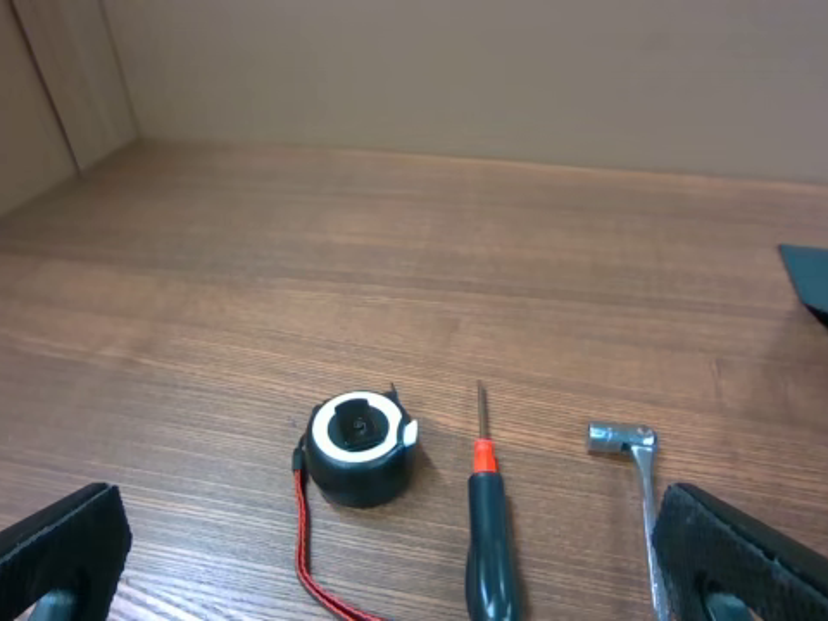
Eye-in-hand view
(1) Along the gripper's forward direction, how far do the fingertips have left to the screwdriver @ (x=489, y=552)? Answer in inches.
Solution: 3.8 in.
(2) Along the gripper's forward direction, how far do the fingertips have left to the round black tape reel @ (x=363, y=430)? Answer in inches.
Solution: 5.8 in.
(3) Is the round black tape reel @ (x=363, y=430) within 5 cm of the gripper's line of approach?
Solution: No.
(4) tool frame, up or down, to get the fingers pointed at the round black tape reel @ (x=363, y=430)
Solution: Down.
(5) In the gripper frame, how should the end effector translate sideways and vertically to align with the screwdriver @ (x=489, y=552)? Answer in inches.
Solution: Right 1.5 in, then down 4.8 in.
